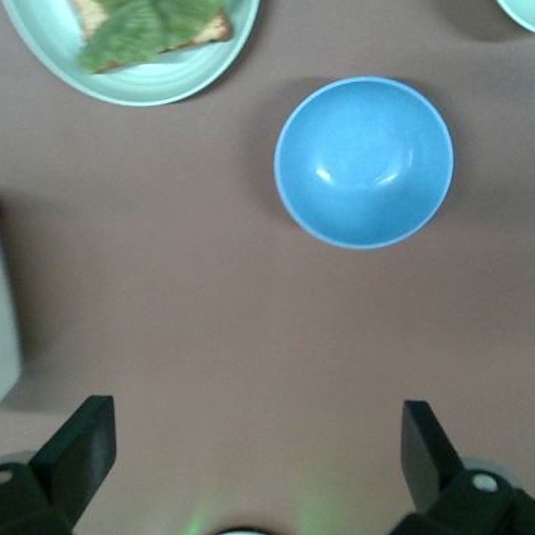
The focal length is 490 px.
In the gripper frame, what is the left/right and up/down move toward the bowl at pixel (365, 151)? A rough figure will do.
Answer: 74mm right, then 116mm up
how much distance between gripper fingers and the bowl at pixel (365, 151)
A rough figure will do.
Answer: 293mm
